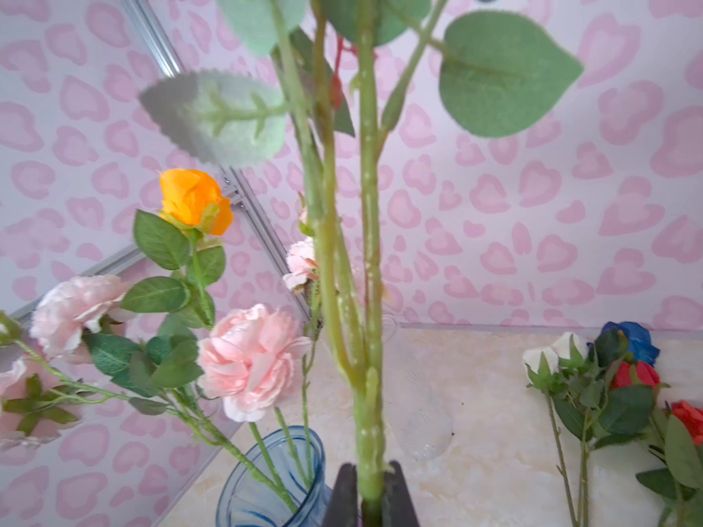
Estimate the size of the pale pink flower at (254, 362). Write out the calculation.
Physical size ~ 6.6 cm
Edge pixels: (221, 320), (284, 399)
Size in the image = sqrt((284 - 221)**2 + (399 - 320)**2) = 101 px
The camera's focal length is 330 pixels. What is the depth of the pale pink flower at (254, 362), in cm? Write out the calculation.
Distance from the camera = focal length * physical size / size in the image = 330 * 6.6 / 101 = 21.6 cm
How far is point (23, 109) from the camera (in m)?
0.541
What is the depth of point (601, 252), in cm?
48.2
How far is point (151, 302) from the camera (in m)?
0.278
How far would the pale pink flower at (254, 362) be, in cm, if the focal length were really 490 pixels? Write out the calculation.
Distance from the camera = focal length * physical size / size in the image = 490 * 6.6 / 101 = 32.0 cm
